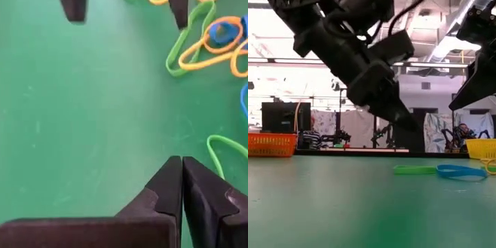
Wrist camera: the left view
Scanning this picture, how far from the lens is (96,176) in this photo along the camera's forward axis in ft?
0.59

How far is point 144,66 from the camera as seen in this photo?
0.21 metres

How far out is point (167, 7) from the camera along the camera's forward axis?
228 millimetres

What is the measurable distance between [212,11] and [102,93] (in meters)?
0.12

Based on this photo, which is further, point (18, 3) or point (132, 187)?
point (18, 3)

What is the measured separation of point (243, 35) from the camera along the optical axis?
0.587ft

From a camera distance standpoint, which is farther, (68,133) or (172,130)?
(68,133)

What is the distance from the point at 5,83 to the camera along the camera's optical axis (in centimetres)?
24.9

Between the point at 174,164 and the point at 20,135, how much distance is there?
0.16 metres

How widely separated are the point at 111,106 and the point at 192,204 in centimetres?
13.0

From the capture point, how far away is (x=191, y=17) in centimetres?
20.8

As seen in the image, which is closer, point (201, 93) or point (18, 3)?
point (201, 93)

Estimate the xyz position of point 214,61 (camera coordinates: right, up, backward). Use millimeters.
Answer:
(67, 47, -174)

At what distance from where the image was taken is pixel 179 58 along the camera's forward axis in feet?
0.61

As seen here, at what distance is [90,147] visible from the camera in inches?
7.47

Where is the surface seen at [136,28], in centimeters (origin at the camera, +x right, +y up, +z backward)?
(1.2, 8.8, -22.8)

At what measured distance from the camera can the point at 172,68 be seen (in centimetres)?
19.6

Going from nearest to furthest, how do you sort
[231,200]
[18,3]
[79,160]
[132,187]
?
[231,200] → [132,187] → [79,160] → [18,3]

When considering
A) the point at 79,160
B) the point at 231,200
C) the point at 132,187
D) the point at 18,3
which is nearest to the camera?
the point at 231,200

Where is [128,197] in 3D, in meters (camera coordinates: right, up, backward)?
(0.003, -0.049, -0.165)

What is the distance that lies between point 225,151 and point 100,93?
0.11 meters

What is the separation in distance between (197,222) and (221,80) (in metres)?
0.13

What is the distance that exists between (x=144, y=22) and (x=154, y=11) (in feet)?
0.05
